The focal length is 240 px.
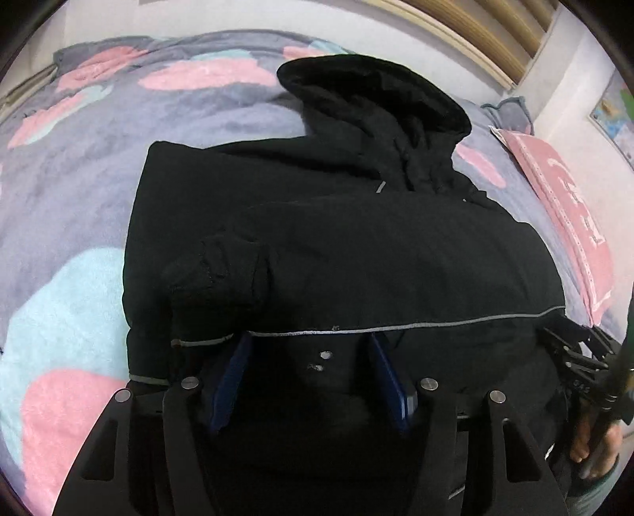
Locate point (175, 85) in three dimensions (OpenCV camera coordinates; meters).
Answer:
(-0.198, -0.266, 0.238)

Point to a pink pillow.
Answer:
[570, 214]

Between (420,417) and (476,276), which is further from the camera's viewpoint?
(476,276)

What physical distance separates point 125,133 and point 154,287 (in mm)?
208

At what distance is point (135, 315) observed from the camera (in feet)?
0.323

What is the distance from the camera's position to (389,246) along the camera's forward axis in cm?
12.7

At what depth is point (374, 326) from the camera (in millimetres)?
119

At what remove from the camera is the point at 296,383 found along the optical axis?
0.105 metres

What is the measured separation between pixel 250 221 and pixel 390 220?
3.06 inches

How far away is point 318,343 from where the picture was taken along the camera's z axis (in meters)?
0.113

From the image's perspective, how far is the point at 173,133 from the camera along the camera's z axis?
19.1cm

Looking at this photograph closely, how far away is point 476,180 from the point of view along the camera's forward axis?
1.112ft

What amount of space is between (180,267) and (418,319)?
12.7cm

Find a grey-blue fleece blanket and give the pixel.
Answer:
(79,167)

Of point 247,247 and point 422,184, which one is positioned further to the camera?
point 422,184

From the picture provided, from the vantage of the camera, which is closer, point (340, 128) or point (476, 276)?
point (476, 276)

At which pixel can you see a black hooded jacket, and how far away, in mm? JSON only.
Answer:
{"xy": [357, 246], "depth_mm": 125}

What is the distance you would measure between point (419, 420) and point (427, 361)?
7.2 cm

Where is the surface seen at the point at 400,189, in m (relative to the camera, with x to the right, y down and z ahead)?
(0.085, -0.077, 0.216)

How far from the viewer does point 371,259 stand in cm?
12.4
